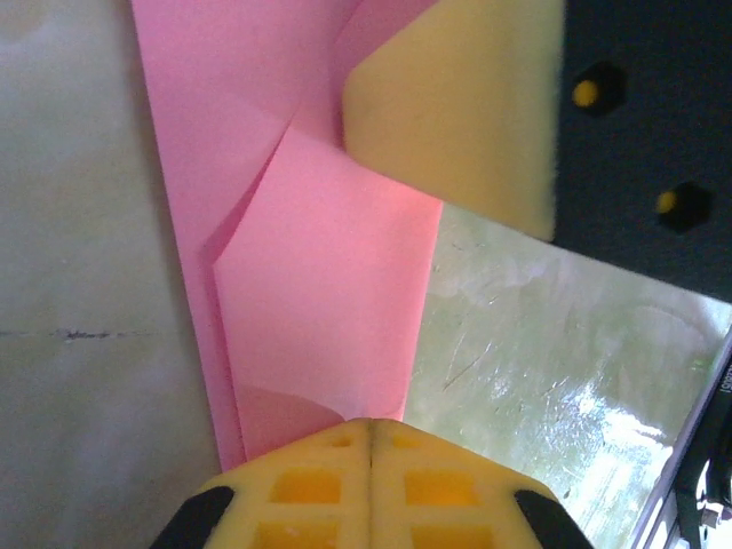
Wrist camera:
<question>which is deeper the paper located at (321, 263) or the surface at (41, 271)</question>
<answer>the paper located at (321, 263)</answer>
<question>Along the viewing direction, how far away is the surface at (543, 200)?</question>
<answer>approximately 5.6 centimetres</answer>
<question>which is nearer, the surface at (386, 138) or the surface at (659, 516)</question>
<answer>the surface at (386, 138)</answer>
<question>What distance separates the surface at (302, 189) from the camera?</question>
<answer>approximately 8.0 centimetres</answer>
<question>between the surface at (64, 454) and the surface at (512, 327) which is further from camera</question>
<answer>the surface at (512, 327)</answer>
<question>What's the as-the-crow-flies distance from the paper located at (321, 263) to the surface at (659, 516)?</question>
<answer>approximately 26.6 centimetres</answer>
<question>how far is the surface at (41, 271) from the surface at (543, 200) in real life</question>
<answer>approximately 6.5 centimetres</answer>
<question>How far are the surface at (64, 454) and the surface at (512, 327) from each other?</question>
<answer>approximately 10.8 centimetres</answer>
